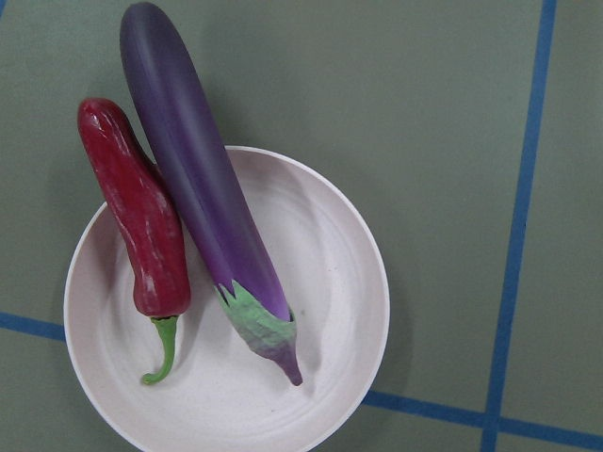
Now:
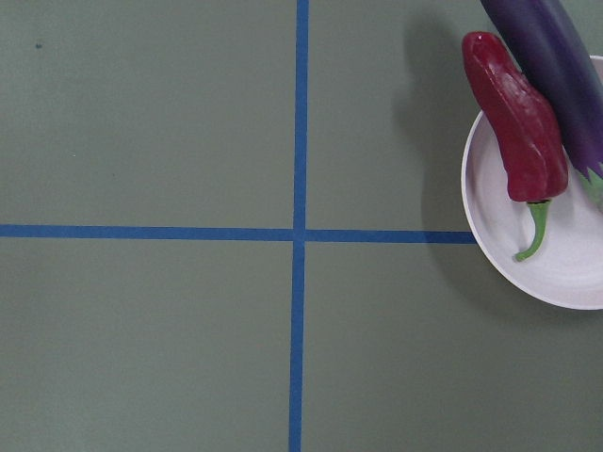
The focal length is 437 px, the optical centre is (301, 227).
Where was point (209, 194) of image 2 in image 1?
out of view
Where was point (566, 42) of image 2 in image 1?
[192, 129]
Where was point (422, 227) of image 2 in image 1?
[48, 317]
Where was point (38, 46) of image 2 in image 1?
out of view
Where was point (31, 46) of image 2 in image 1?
out of view
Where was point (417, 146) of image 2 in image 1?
[70, 219]
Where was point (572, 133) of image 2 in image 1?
[199, 240]
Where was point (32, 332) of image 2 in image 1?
out of view
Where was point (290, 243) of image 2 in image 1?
out of view
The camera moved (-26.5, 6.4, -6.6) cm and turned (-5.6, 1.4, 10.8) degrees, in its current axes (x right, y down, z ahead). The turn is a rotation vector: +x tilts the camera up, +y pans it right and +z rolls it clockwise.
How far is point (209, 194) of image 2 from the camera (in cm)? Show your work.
In image 1: out of view, so can't triangulate
Depth ≈ 36.0 cm
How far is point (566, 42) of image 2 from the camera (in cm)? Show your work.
In image 1: (192, 129)
Lens distortion: small
Corrected for the turn = (192, 129) rotated by (5.6, -1.4, -10.8) degrees = (157, 107)
Disparity in x = 157 − 566 = -409 px
Pixels from centre = 157 − 301 = -144 px
Depth = (focal length × move right − pixels from centre × move ahead) / disparity = (437 × (-26.5) − (-144) × (-6.6)) / (-409) = (-11580.5 − 950.4) / (-409) = -12530.9 / (-409) = 30.6 cm
